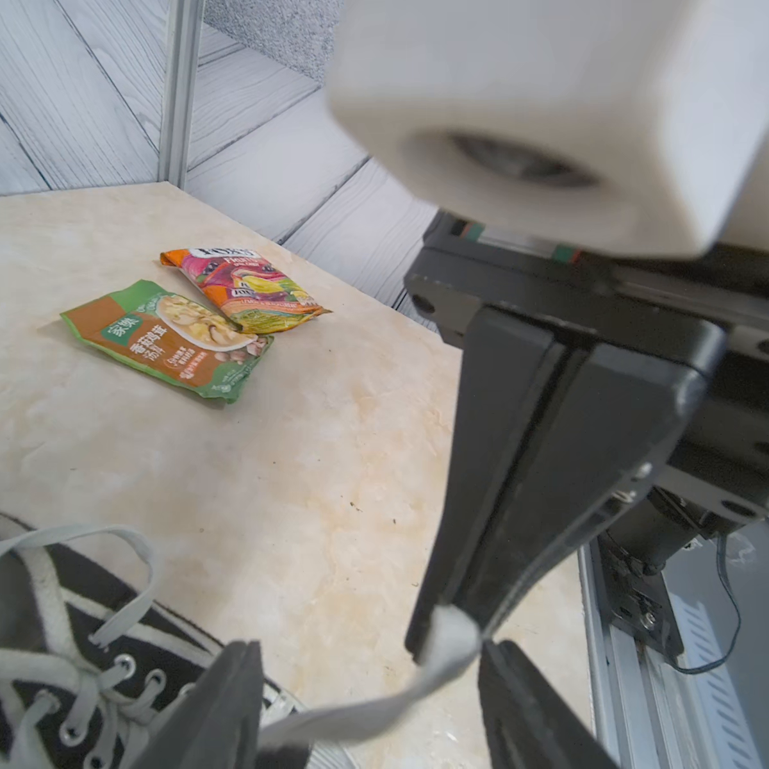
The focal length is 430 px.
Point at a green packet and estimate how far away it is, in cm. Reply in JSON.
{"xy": [171, 338], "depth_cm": 37.5}
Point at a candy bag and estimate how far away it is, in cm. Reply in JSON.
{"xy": [256, 295], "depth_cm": 45.5}
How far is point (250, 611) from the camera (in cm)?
24.4
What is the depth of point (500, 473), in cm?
8.9
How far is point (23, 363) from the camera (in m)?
0.310
